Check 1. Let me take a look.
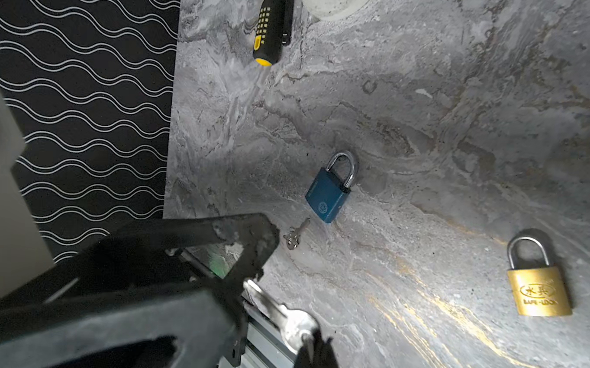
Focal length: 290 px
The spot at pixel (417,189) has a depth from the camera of 21.4 centimetres.
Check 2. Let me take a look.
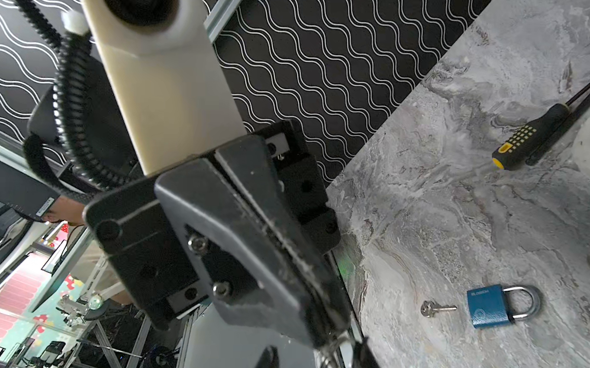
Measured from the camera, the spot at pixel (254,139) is 12.0 centimetres away.
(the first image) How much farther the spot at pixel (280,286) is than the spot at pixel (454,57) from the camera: 13.0 centimetres.
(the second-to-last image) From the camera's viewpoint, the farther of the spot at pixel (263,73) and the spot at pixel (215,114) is the spot at pixel (215,114).
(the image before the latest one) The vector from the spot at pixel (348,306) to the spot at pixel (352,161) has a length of 12.2 centimetres.
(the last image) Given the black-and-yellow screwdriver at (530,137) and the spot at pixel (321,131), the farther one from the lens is the spot at pixel (321,131).
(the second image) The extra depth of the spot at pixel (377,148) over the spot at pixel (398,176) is 10.4 centimetres.
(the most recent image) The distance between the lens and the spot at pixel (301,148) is 15.4 centimetres.
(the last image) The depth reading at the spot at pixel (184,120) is 12.8 centimetres.
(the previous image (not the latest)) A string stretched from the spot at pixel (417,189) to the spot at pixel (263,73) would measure 24.3 centimetres.
